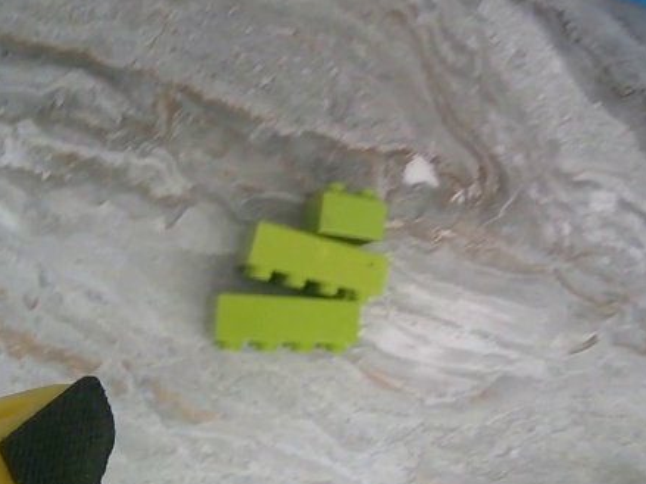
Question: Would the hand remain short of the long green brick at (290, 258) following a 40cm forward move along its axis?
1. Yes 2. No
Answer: 2

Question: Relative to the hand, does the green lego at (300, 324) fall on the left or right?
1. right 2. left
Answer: 2

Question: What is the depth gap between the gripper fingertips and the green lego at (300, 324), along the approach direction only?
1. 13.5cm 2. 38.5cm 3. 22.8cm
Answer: 1

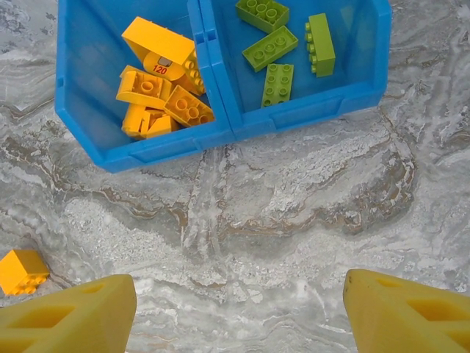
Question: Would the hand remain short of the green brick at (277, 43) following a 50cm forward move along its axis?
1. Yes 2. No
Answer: 2

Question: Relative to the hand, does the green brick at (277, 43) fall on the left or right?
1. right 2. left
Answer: 1

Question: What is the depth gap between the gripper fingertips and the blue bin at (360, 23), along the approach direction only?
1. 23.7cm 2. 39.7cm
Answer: 1

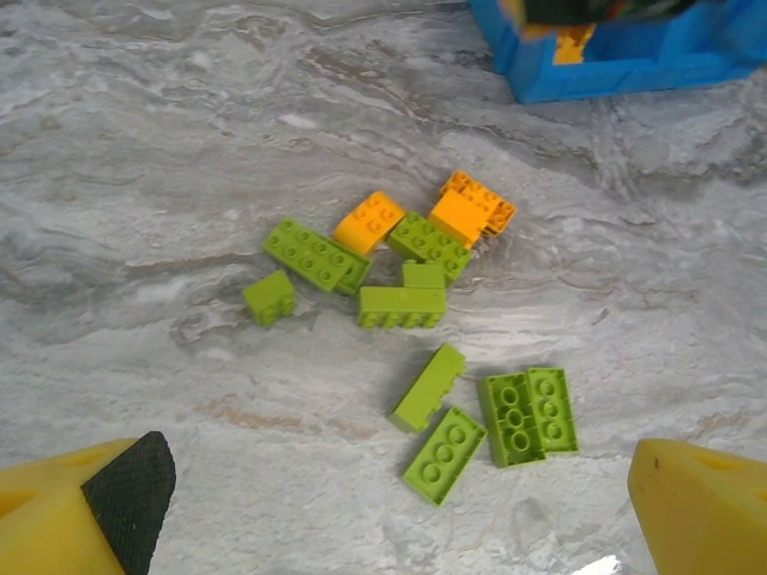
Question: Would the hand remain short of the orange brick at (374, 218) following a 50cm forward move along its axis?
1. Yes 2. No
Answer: 2

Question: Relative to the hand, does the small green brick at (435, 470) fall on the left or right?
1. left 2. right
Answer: 2

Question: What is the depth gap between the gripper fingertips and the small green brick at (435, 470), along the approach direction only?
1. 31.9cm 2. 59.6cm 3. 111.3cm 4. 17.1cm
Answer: 4

